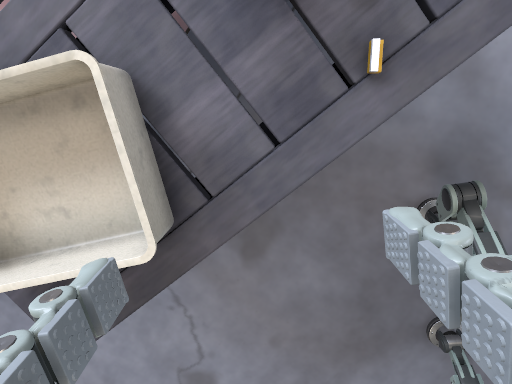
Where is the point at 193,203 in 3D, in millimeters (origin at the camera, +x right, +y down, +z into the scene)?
(-79, 15, 422)

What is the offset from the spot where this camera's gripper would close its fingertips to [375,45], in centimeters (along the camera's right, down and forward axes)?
(12.9, -18.3, 20.7)

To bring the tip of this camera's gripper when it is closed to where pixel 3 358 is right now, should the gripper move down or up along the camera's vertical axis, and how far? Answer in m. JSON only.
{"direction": "down", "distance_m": 0.018}

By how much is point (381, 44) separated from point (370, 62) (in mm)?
22

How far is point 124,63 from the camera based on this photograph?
38.7cm

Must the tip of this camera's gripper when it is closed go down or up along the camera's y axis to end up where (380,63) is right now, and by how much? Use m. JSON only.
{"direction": "up", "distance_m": 0.168}

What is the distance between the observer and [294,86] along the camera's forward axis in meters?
0.384

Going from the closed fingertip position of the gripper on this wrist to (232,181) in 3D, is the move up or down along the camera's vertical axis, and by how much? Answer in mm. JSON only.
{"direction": "up", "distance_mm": 41}

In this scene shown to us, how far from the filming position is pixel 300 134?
395mm

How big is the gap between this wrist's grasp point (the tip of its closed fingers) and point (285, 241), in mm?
768

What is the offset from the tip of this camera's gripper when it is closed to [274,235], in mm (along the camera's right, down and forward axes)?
(52, 89, 754)

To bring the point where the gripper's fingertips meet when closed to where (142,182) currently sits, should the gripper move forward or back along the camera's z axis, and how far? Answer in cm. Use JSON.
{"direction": "forward", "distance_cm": 20.7}

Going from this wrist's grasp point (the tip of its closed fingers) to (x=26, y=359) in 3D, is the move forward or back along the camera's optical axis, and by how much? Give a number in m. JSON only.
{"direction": "back", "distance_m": 0.055}

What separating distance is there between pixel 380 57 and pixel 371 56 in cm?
1.2

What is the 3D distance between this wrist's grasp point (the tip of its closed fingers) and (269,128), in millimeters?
271

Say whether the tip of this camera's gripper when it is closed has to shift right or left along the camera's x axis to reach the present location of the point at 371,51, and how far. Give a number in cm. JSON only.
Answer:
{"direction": "right", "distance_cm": 12.6}

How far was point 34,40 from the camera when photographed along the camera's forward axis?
0.386 metres

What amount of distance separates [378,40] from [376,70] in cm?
3.0

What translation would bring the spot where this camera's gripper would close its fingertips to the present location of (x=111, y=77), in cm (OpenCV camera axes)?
(-14.3, -14.3, 18.9)

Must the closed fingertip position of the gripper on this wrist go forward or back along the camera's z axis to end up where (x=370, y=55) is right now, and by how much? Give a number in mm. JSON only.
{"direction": "forward", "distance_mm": 215}
